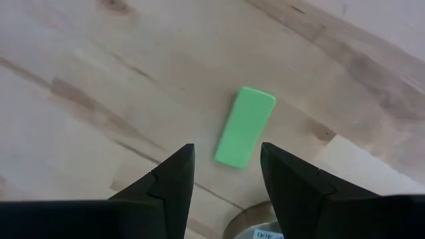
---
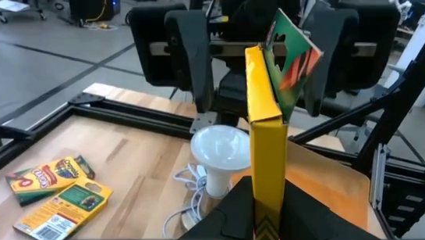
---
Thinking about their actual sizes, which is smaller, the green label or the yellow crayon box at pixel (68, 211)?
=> green label
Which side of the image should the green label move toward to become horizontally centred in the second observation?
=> right
